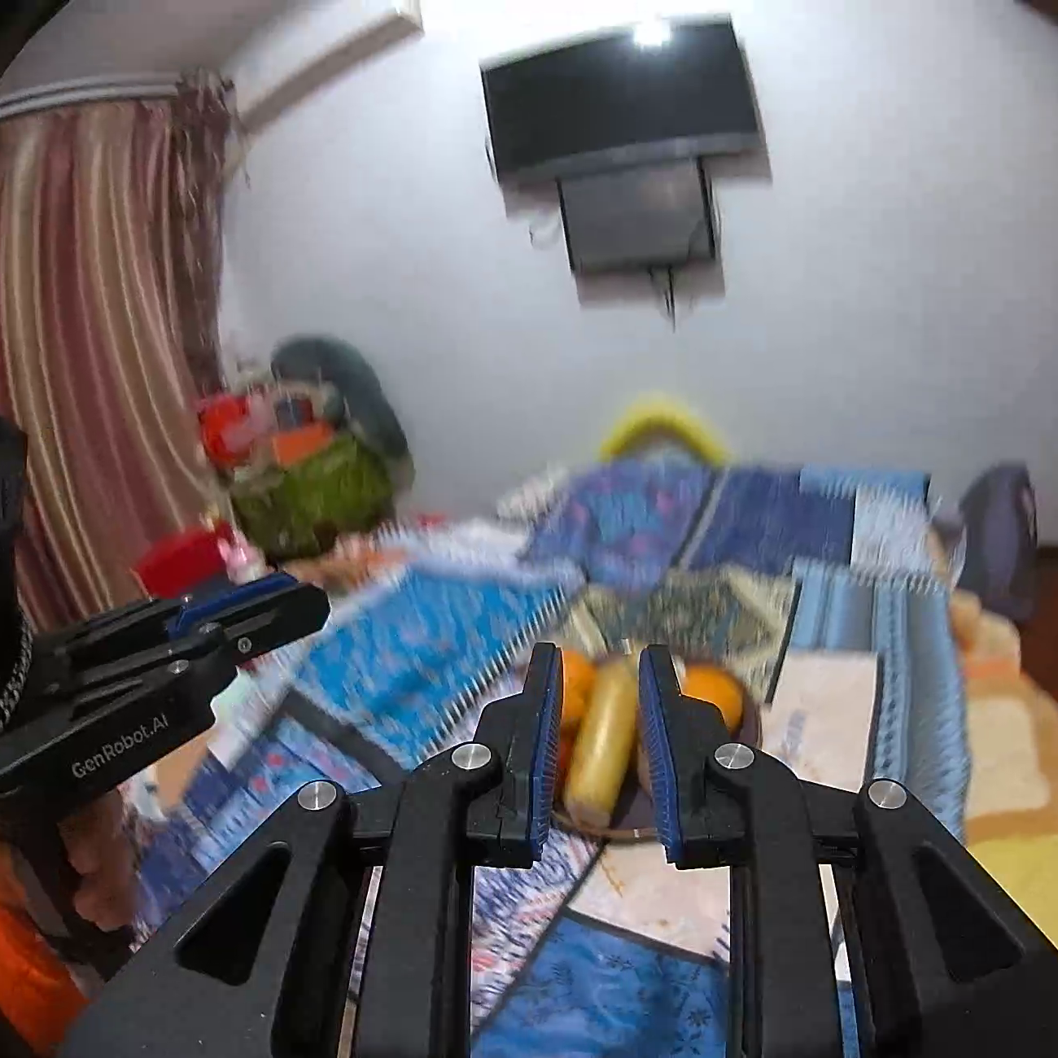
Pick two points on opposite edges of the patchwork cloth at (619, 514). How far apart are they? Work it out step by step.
True size ≈ 18.0 cm
Edges: (564, 495), (686, 538)
Size in pixels = √((686 - 564)² + (538 - 495)²) = 129 px
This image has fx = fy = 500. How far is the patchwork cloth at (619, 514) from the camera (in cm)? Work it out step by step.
Distance from the camera = focal length × true size / size in pixels = 500 × 18.0 / 129 = 69.8 cm
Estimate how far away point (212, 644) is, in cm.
14.0
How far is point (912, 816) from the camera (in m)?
0.058
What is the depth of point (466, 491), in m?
1.742
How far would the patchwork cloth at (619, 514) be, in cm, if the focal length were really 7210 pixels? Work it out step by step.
Distance from the camera = focal length × true size / size in pixels = 7210 × 18.0 / 129 = 1006.0 cm
